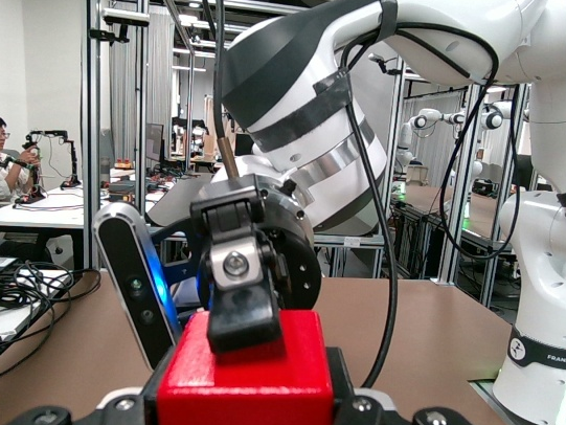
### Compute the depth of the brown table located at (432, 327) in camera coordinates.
~105.7 centimetres.

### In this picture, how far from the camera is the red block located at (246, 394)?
~11.6 centimetres.

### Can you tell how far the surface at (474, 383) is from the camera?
~81.7 centimetres.

